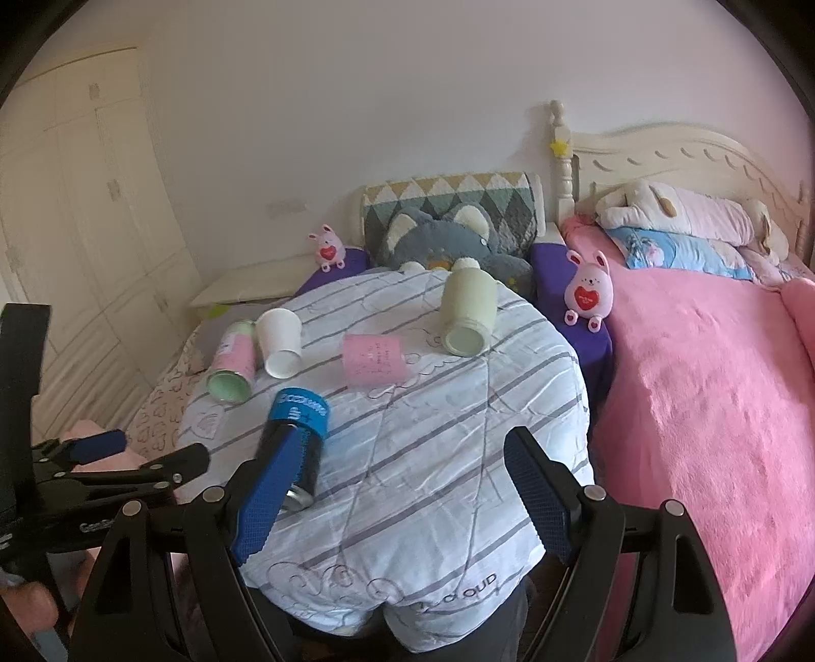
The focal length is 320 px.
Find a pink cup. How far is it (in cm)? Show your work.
Location: (372, 359)
Edge pixels: (342, 360), (404, 360)
Size in the image = 404 - 342 = 62 px
True size ≈ 6.7 cm
Depth = focal length * true size / size in the image = 320 * 6.7 / 62 = 34.6 cm
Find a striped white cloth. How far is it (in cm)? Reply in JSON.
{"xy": [417, 525], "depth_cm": 22.6}
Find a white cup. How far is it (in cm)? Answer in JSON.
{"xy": [278, 327], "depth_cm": 41.4}
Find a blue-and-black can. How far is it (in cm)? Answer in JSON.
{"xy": [301, 408], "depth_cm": 28.6}
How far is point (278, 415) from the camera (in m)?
0.277
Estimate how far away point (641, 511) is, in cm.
6.3
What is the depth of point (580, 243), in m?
0.915
